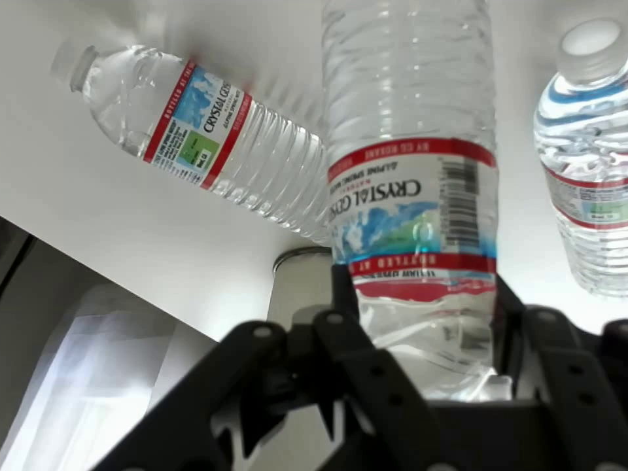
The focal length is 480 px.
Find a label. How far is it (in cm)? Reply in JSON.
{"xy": [207, 108], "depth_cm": 26.6}
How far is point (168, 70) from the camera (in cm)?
26.1
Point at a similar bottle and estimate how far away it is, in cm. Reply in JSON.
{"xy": [184, 120], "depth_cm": 26.2}
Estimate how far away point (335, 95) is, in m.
0.181
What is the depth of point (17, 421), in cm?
116.0
